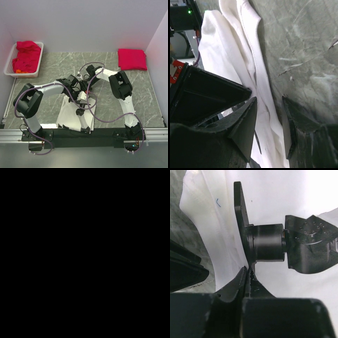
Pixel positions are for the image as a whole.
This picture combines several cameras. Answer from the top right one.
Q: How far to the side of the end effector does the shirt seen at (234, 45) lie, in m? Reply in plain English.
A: About 0.045 metres to the left, I think.
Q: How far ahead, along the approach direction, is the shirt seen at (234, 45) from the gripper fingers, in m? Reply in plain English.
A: Looks like 0.065 metres.
